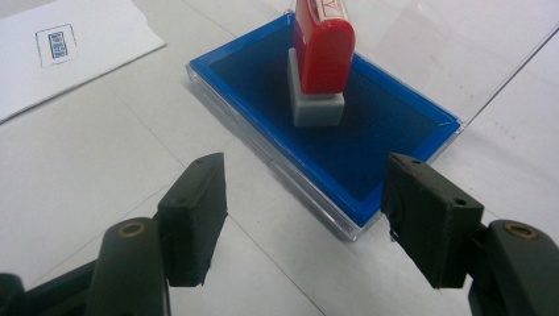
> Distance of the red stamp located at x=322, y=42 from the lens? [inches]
Close to 4.5 in.
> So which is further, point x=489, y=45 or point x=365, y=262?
The farther one is point x=489, y=45.
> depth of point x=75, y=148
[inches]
Roughly 6.1 in from the viewpoint.
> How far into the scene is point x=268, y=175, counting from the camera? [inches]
Around 5.9 in.
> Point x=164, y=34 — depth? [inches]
It's roughly 8.2 in from the lens.
